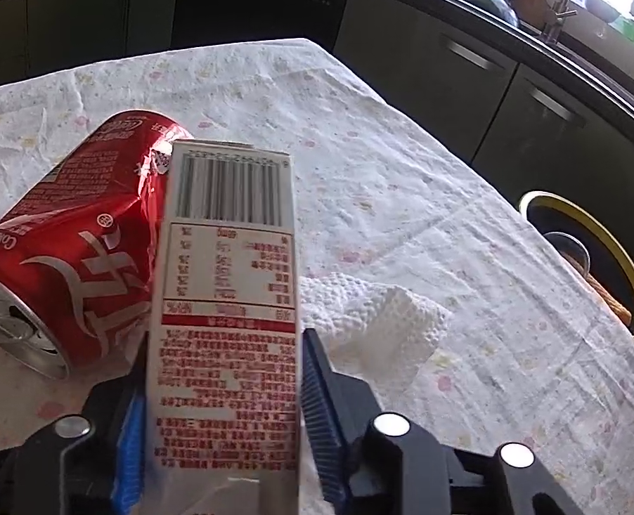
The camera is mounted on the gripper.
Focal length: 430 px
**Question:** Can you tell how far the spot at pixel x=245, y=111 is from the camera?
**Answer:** The spot at pixel x=245, y=111 sits about 31.6 centimeters away.

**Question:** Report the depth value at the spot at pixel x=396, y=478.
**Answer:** Looks like 6.8 centimeters.

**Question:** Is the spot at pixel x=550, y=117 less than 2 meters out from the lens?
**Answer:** Yes

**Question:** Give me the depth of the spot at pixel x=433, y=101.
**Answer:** Depth: 85.1 centimeters.

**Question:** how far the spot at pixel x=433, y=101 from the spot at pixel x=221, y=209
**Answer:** About 84.6 centimeters apart.

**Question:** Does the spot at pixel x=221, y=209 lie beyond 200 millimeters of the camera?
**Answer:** No

